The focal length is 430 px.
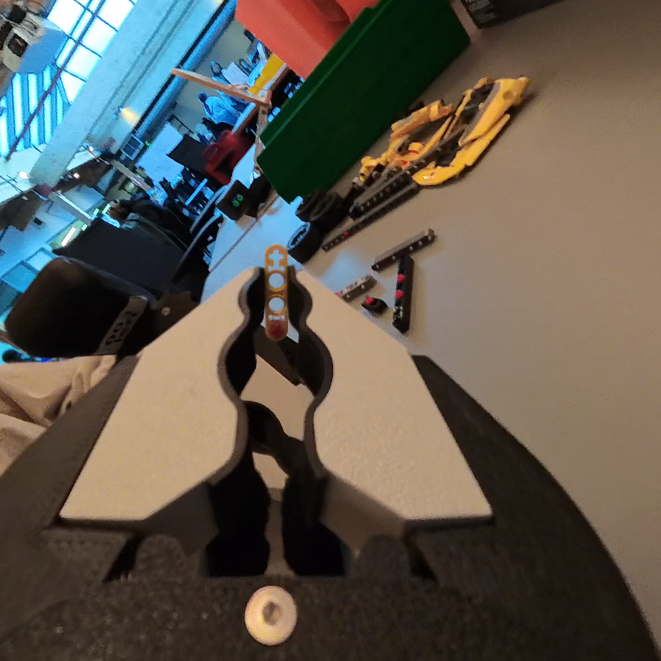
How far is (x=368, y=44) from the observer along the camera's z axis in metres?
0.49

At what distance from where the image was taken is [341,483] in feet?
0.23

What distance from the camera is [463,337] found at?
0.24 metres

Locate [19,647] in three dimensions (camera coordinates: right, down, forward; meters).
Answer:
(-0.034, 0.034, 0.044)

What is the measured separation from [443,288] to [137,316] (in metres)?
0.18

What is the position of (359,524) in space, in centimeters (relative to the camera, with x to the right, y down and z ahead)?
(0.4, 3.0, 7.0)

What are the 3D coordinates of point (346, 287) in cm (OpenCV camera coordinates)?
(1.0, -3.6, 35.3)

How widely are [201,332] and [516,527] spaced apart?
7.2cm

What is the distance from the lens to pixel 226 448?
7.3 centimetres

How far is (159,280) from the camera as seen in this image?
1.35 m

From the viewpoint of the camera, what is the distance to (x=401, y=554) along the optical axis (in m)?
0.06

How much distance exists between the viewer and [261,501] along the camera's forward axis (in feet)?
0.86

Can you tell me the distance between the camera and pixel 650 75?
0.26 metres

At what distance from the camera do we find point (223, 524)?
2.96 inches
